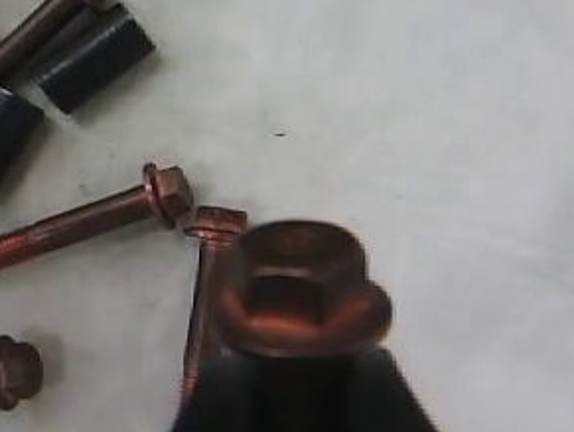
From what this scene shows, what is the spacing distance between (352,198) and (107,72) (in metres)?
0.08

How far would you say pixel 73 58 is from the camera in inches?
10.83

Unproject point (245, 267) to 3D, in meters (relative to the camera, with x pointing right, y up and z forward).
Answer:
(-0.004, -0.005, 0.101)

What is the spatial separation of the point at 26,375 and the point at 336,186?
0.10 meters

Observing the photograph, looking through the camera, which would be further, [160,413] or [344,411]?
[160,413]

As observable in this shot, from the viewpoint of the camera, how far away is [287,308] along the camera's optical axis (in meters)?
0.10

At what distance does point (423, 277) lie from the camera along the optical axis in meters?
0.28

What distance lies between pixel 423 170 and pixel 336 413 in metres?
0.18

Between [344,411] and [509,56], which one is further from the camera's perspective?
[509,56]

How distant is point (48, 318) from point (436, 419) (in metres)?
0.11

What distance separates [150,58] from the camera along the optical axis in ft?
0.94

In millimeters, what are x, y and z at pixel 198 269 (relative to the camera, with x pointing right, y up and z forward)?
(-26, -15, 280)

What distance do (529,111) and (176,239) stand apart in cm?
11.0

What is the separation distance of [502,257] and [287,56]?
8.6 centimetres

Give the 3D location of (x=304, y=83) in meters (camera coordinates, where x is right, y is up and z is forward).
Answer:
(0.005, 0.040, 0.285)

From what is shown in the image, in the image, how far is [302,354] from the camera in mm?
97

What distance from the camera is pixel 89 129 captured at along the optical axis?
0.29 metres

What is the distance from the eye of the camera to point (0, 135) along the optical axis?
10.82 inches

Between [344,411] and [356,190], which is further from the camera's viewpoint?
[356,190]

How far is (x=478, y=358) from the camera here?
0.895ft

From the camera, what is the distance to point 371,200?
280 mm
